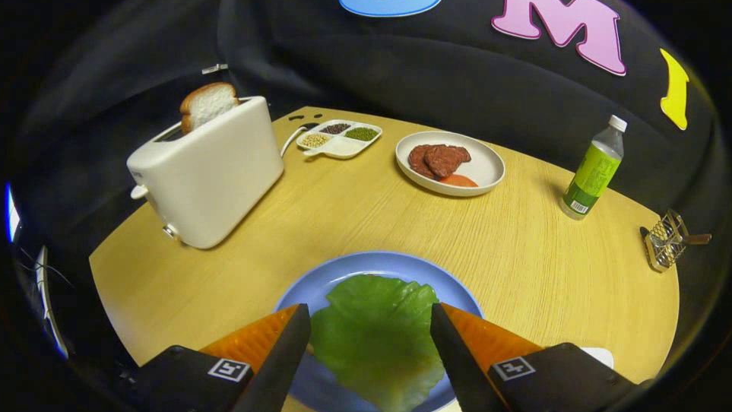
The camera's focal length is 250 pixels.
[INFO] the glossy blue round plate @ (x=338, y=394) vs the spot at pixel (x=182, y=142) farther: the spot at pixel (x=182, y=142)
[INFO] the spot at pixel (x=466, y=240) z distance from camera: 12.0 inches
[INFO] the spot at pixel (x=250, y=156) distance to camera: 12.5 inches
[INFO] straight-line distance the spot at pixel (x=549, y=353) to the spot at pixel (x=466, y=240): 9.9 inches
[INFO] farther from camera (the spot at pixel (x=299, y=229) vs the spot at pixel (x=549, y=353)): the spot at pixel (x=299, y=229)
